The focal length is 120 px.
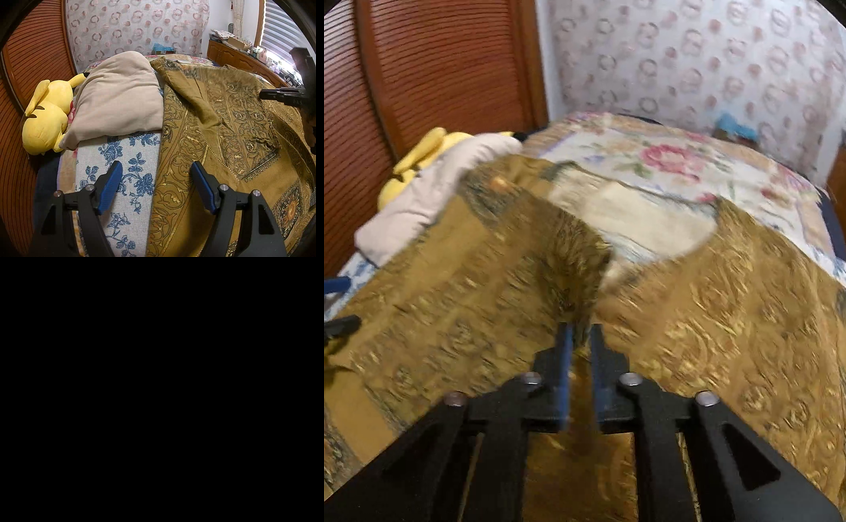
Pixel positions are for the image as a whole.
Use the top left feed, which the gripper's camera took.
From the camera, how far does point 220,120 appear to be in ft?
0.505

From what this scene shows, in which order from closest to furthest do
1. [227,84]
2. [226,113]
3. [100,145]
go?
[100,145], [226,113], [227,84]

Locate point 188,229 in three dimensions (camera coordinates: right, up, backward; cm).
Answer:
(2.7, -8.4, -7.6)

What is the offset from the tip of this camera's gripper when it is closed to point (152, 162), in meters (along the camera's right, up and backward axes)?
(-0.004, 0.002, 0.007)

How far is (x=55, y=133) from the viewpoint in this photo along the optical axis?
33.8cm

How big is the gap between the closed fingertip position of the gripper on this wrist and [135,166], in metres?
0.025

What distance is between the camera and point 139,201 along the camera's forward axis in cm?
9.7

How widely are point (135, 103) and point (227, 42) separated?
6.875 feet

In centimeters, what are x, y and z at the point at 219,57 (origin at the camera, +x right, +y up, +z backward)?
(105.0, 123.6, -156.9)

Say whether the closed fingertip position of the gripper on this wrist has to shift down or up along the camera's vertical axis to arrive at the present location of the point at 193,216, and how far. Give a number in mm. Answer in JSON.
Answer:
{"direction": "down", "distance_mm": 40}

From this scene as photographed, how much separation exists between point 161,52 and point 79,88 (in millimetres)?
1754

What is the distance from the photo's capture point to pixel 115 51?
4.977 ft

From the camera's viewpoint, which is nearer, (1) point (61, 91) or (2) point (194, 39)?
(1) point (61, 91)

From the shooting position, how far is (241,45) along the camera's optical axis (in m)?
1.089

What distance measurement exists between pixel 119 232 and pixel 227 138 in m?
0.159

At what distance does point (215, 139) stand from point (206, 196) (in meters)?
0.082

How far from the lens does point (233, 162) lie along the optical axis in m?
0.116

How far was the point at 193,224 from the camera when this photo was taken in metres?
0.079

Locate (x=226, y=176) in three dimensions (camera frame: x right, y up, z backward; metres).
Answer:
(0.072, -0.047, -0.107)

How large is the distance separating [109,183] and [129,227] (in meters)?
0.046

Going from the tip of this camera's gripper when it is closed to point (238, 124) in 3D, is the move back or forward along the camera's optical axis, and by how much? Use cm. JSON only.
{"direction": "forward", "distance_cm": 2.4}

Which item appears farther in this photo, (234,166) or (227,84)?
(227,84)

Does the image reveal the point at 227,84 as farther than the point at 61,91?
No

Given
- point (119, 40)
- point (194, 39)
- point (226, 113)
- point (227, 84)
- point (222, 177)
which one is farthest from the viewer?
point (194, 39)

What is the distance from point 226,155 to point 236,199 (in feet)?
0.235

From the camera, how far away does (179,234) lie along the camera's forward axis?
73mm

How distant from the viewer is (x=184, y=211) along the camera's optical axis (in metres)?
0.087
